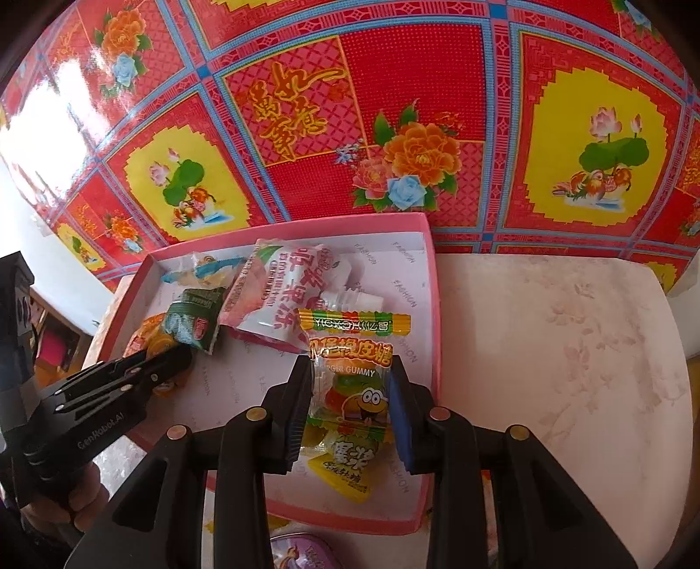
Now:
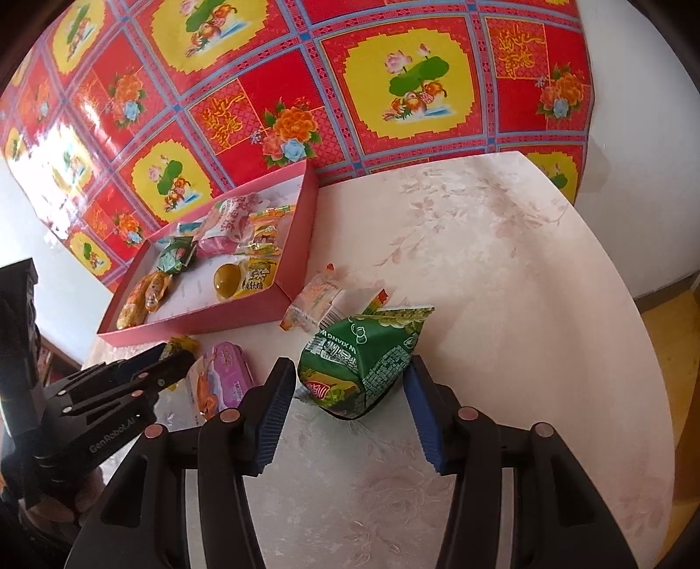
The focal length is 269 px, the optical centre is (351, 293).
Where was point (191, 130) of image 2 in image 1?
[225, 115]
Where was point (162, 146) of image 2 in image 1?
[172, 134]
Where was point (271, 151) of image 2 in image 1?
[367, 183]
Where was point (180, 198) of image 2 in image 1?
[198, 215]
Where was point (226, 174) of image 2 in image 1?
[279, 199]
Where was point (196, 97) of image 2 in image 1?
[243, 57]
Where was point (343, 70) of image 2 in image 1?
[537, 98]
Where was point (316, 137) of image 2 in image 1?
[451, 184]
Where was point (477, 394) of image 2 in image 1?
out of view
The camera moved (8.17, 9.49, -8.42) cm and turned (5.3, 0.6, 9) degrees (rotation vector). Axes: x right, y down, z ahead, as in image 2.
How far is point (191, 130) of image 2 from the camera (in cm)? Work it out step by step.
In image 1: (225, 115)
Lens distortion: too large to triangulate
Depth ≈ 21.0 cm
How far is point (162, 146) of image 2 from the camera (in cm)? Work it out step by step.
In image 1: (172, 134)
Lens distortion: too large to triangulate
Depth ≈ 21.7 cm
